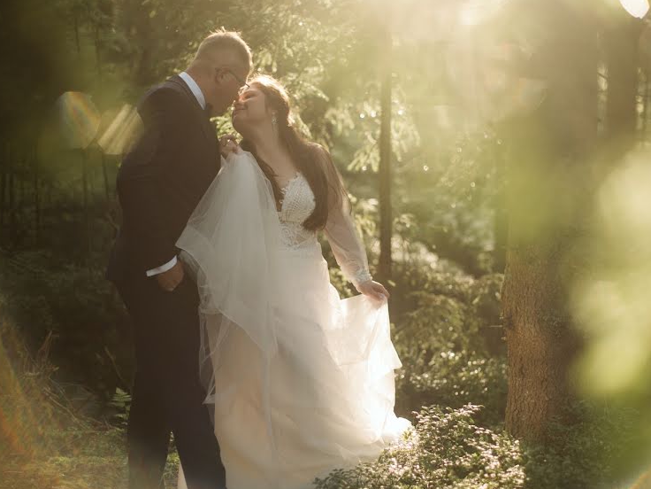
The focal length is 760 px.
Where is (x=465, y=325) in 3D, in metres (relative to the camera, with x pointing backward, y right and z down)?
(-9.39, 1.74, 1.01)

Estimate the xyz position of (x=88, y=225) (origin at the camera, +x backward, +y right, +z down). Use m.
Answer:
(-9.89, -3.07, -0.25)

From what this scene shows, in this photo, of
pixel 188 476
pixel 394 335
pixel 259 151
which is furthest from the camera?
pixel 394 335

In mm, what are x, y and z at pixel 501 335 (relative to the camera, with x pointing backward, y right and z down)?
(-9623, 2241, 1157)

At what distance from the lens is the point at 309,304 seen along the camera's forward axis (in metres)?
4.60

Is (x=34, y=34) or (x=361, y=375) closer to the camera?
(x=361, y=375)

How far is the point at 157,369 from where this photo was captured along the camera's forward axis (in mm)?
3908

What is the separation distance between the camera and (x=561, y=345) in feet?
15.2

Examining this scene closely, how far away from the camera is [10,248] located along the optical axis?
926 cm

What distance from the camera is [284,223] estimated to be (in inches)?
182

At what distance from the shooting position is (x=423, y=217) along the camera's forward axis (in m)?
14.5

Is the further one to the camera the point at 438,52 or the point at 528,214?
the point at 438,52

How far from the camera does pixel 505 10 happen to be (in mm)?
4368

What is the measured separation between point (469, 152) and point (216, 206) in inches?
200

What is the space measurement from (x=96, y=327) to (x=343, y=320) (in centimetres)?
499

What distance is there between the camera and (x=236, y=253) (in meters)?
4.14

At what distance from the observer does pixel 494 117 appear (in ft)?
15.5

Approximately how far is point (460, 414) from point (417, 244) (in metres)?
7.00

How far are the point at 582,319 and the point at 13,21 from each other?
730 centimetres

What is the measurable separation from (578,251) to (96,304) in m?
6.42

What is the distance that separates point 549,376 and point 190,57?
193 inches

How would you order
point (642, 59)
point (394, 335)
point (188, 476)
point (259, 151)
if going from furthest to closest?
1. point (394, 335)
2. point (642, 59)
3. point (259, 151)
4. point (188, 476)
